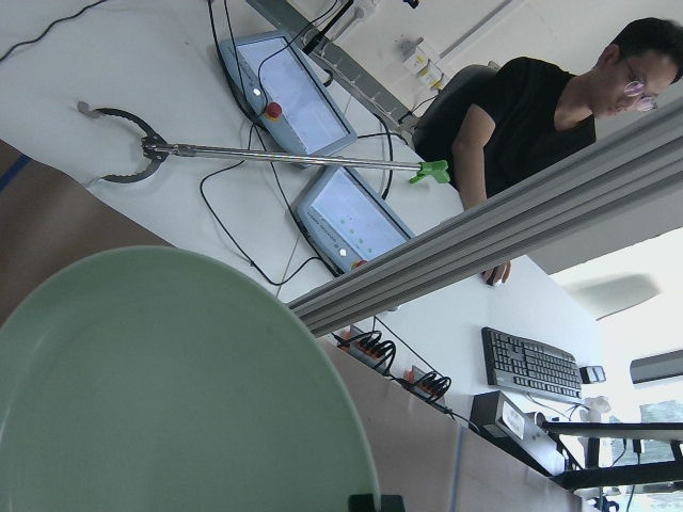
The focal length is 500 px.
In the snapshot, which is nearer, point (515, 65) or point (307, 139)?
point (307, 139)

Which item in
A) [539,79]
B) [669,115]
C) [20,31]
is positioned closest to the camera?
[669,115]

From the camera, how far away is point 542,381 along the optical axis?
4.316ft

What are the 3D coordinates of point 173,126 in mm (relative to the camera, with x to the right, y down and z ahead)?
(-292, -229, 859)

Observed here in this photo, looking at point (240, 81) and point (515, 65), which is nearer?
point (240, 81)

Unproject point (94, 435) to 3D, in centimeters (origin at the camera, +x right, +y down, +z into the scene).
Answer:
(-10.5, 7.6, 21.0)

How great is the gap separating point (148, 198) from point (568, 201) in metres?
0.613

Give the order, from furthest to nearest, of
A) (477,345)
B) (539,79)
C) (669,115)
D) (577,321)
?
1. (577,321)
2. (539,79)
3. (477,345)
4. (669,115)

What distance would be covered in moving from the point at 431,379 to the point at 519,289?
600 mm

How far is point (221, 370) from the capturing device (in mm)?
208

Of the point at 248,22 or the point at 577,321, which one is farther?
the point at 577,321

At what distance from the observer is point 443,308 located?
117.3 centimetres

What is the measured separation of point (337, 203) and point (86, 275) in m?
0.828

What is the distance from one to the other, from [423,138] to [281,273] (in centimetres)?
91.2

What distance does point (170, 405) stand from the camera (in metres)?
0.210

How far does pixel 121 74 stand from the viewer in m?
0.828

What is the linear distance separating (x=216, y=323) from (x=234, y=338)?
10 millimetres

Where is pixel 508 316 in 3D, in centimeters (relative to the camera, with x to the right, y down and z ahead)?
(45.6, 15.9, 135.5)

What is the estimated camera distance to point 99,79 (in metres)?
0.798

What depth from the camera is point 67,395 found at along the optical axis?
0.693 ft

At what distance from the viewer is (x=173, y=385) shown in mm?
211

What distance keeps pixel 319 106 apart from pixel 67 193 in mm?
630

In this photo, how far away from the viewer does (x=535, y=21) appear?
2.231 m
